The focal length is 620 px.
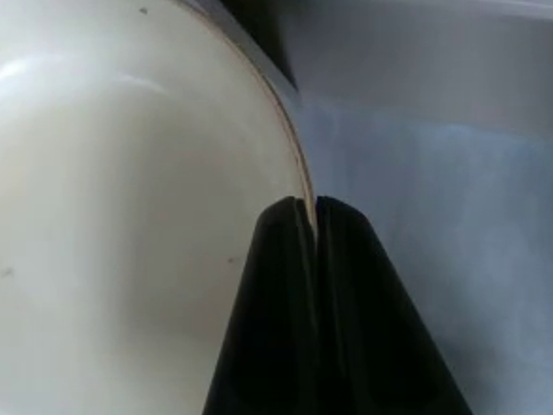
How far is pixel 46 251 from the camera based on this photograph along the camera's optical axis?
0.170m

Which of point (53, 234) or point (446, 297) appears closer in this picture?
point (53, 234)

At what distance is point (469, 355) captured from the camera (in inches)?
30.35

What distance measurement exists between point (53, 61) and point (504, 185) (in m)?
0.687

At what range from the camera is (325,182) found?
82.7 cm

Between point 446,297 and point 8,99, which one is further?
point 446,297

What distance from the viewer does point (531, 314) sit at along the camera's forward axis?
0.752 m

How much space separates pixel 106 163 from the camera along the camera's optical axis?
0.549 ft

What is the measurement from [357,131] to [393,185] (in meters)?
0.087

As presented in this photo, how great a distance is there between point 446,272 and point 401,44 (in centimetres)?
29.6

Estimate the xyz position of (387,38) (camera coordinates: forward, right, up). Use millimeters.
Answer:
(665, 118, 180)

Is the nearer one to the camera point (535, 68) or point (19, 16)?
point (19, 16)

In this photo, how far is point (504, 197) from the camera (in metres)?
0.763

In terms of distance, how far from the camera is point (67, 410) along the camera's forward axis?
163 millimetres

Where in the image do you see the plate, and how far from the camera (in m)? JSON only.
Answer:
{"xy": [23, 289], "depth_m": 0.170}

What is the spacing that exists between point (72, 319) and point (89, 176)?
40 millimetres

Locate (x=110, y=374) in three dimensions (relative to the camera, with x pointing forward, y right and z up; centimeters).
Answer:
(16.3, -4.5, -4.5)

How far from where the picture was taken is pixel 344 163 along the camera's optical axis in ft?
2.686
